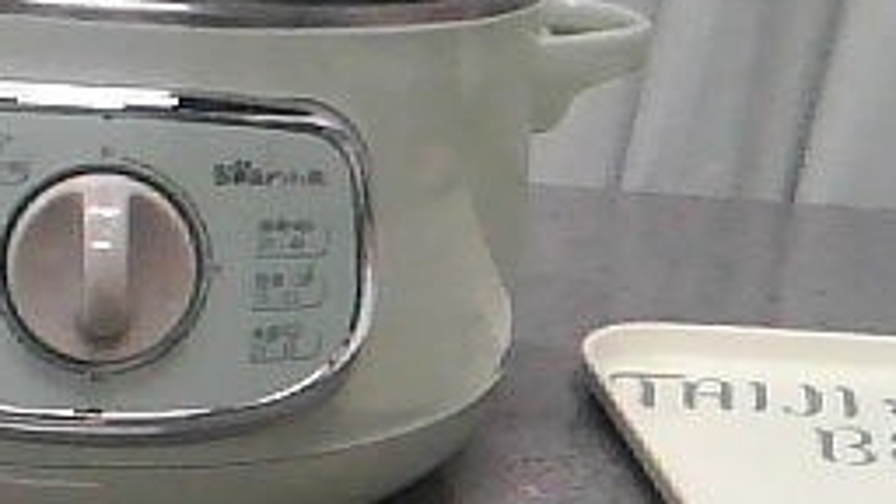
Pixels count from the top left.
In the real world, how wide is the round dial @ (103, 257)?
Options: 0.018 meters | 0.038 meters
0.038 meters
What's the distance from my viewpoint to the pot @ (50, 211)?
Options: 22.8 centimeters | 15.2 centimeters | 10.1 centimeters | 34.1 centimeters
34.1 centimeters
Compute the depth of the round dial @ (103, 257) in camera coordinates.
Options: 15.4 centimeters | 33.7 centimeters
33.7 centimeters
